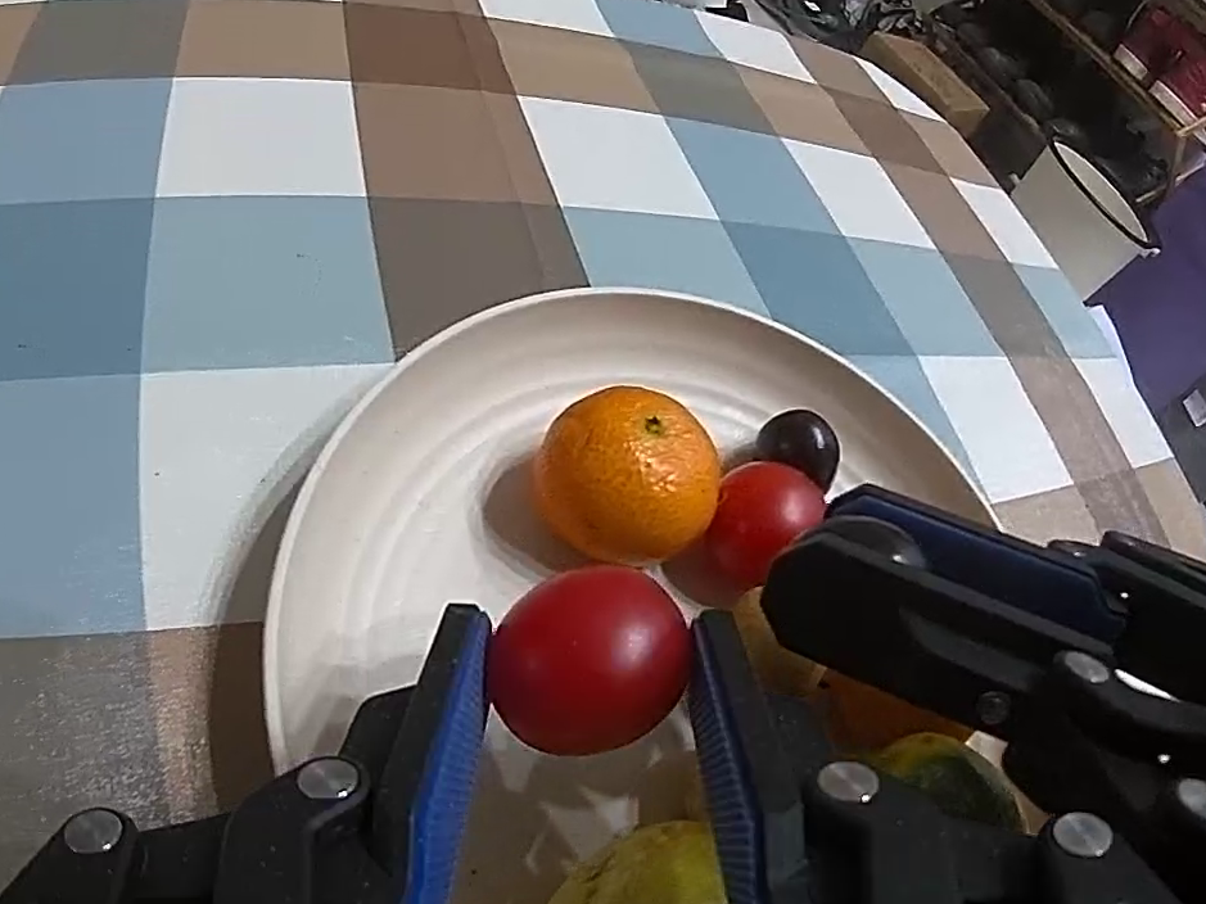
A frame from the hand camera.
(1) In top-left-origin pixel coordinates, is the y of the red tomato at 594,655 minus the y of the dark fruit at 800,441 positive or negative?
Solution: Positive.
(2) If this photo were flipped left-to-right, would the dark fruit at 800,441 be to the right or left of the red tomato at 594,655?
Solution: Left.
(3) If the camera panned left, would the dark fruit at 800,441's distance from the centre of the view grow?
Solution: Yes.
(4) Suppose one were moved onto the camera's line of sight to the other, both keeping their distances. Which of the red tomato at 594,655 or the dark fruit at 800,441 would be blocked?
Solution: The dark fruit.
